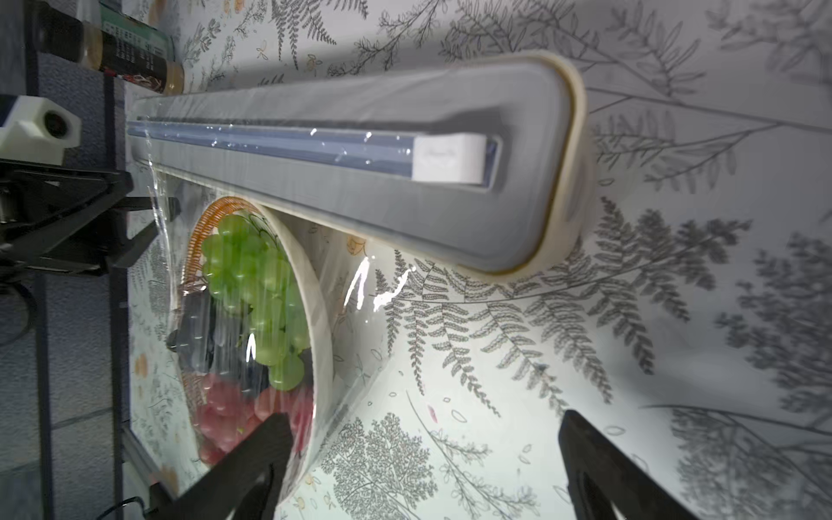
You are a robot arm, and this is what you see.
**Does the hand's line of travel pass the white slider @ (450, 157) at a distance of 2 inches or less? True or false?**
false

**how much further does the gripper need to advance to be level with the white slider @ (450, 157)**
0.7 inches ahead.

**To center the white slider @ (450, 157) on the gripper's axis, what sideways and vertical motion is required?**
Shift 0.3 inches right and 3.0 inches up.

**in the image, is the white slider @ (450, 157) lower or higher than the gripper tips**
The white slider @ (450, 157) is higher in the image.

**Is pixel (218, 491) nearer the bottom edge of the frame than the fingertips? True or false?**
True.

